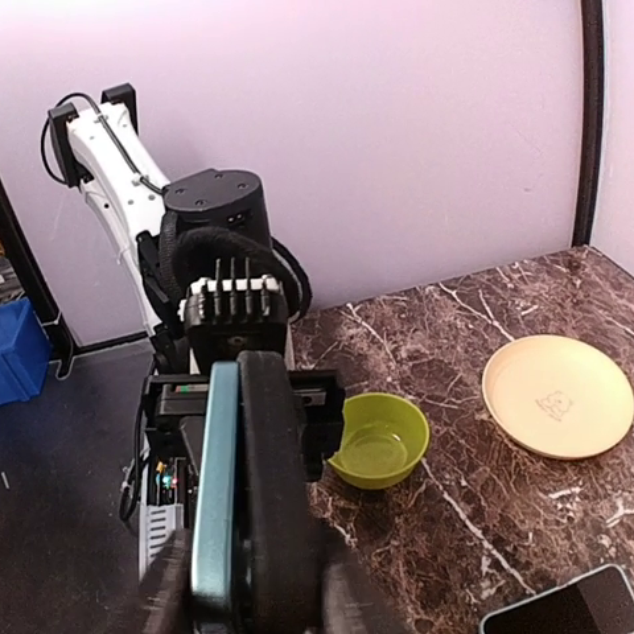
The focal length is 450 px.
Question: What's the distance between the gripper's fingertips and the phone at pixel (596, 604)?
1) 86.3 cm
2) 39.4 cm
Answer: 2

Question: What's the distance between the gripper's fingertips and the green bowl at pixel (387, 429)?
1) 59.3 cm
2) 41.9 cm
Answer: 2

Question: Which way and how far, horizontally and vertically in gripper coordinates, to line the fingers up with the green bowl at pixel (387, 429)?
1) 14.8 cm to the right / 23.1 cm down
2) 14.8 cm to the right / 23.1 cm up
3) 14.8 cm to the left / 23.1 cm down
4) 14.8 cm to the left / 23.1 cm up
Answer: 1

